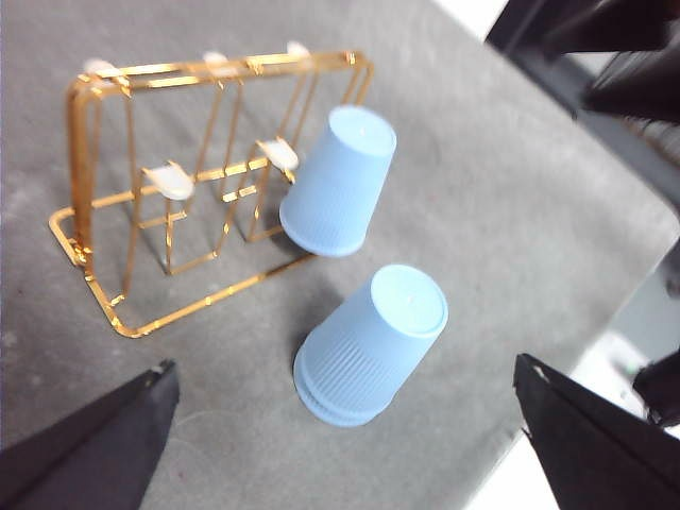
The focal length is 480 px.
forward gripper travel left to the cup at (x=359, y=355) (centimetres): 16.9
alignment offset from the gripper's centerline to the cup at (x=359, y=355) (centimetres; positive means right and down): [0.7, 10.1]
